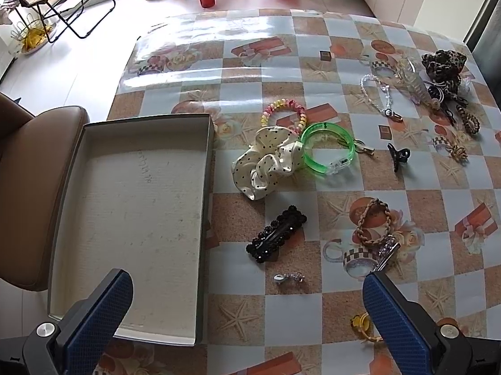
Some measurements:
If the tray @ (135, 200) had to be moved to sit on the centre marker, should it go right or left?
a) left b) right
b
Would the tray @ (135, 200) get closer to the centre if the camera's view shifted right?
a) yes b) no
b
